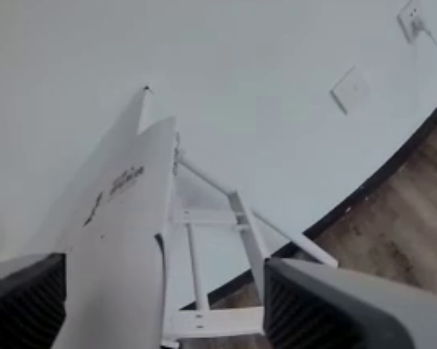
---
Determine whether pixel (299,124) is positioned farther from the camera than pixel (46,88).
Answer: yes
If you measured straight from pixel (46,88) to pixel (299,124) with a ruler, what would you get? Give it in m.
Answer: 0.521 m
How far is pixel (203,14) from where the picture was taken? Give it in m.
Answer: 0.369 m
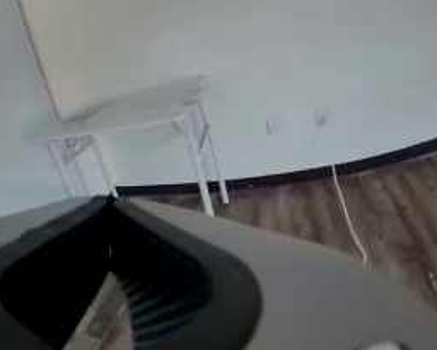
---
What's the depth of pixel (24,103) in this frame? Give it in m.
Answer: 0.965 m
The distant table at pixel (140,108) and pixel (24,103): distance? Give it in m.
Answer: 0.602 m
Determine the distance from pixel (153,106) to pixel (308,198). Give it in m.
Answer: 0.821 m
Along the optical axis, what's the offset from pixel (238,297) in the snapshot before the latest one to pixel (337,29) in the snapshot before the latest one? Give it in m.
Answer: -0.373 m
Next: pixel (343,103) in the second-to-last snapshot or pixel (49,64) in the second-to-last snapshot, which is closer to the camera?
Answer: pixel (49,64) in the second-to-last snapshot
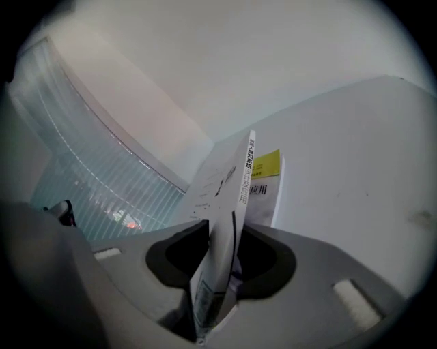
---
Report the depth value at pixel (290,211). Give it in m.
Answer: 0.108 m
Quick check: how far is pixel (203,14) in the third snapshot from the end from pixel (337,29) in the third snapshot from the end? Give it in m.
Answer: 0.268 m
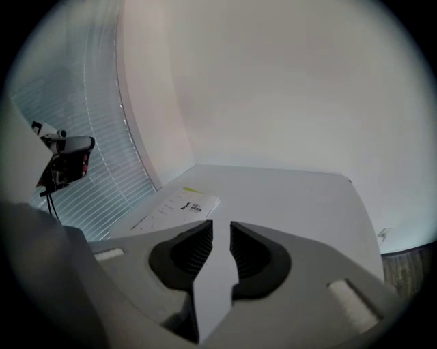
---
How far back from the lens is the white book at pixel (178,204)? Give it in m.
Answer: 0.327 m
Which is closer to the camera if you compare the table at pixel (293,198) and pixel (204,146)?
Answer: the table at pixel (293,198)
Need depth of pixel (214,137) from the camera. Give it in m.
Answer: 0.488 m
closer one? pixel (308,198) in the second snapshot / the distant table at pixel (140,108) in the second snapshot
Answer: the distant table at pixel (140,108) in the second snapshot
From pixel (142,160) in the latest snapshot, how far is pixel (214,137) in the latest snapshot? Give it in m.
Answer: 0.384 m
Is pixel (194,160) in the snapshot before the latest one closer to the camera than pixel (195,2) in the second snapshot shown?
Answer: yes
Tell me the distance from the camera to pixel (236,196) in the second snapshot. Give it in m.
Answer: 1.414 m
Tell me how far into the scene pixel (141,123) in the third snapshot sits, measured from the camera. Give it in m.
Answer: 0.342 m
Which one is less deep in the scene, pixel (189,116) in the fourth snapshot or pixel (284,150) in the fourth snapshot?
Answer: pixel (284,150) in the fourth snapshot
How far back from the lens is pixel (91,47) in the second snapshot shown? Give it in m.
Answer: 1.118 m
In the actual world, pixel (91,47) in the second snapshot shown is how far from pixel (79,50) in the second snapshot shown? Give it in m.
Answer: 0.085 m
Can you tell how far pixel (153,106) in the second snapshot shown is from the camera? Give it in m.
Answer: 0.975 m
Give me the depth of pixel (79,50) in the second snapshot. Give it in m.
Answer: 1.132 m
